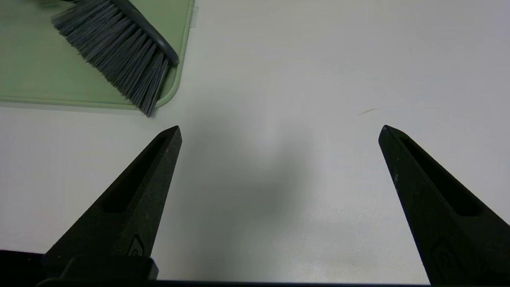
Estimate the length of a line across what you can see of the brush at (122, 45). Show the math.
Physical size ~ 6.4 cm
Edges: (98, 70), (147, 21)
Size in pixels = sqrt((147 - 98)**2 + (70 - 21)**2) = 69 px
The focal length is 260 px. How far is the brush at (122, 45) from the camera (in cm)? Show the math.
Depth = focal length * physical size / size in pixels = 260 * 6.4 / 69 = 24.1 cm
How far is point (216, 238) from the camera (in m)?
0.237
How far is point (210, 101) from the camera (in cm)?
27.3
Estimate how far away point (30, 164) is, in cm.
26.0
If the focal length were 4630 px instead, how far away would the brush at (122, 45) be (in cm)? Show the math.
Depth = focal length * physical size / size in pixels = 4630 * 6.4 / 69 = 429.4 cm
